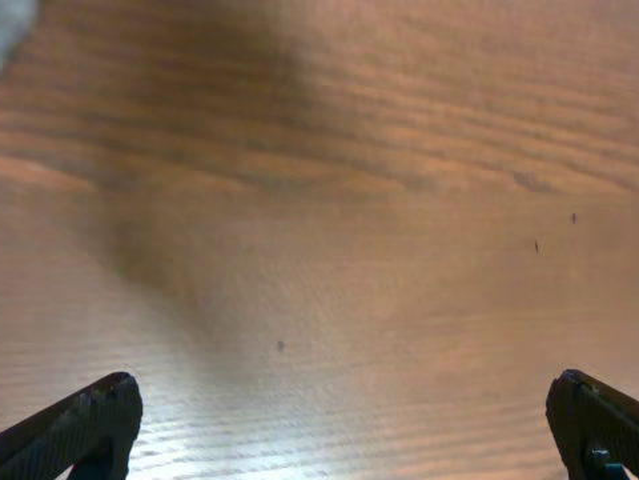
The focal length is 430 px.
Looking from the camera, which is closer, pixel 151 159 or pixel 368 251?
pixel 151 159

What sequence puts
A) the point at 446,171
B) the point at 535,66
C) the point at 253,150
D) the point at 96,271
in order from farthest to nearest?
the point at 535,66 → the point at 446,171 → the point at 253,150 → the point at 96,271

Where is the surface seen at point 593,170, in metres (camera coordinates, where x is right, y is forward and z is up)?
(0.193, 0.292, 0.049)

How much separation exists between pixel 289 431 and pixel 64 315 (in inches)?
4.85

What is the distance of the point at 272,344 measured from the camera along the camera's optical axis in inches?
8.99

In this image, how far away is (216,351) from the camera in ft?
0.72

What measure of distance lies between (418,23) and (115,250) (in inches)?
8.47

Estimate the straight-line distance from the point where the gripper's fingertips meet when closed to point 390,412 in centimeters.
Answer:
16.6

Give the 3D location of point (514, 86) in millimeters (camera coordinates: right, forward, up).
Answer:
(129, 278, 102)

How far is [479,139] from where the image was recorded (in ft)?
0.88

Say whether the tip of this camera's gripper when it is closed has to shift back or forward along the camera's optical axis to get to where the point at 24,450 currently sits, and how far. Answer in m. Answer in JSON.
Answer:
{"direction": "back", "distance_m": 0.030}

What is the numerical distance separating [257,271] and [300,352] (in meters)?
0.05

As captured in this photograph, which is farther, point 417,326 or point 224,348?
point 417,326

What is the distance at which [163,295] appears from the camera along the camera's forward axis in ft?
0.71

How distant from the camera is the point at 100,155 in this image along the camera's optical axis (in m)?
0.21

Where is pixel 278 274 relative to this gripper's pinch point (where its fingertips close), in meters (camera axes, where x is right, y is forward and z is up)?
(-0.026, 0.136, 0.016)

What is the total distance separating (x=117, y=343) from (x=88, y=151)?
3.61 inches

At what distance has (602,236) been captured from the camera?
29.1 centimetres

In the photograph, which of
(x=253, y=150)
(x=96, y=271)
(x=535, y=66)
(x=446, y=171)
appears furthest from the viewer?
(x=535, y=66)

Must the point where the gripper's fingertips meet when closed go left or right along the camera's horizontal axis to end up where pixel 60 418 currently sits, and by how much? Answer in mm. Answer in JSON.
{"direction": "left", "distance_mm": 48}

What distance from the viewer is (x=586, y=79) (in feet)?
0.97

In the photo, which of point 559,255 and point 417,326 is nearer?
point 417,326

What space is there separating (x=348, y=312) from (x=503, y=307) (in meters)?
0.10

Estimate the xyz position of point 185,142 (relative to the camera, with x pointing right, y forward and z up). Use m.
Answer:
(-0.067, 0.222, 0.049)

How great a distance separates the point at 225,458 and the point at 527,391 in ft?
0.62

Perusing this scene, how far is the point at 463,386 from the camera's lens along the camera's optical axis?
256 mm

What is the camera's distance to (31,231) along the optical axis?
0.20 metres
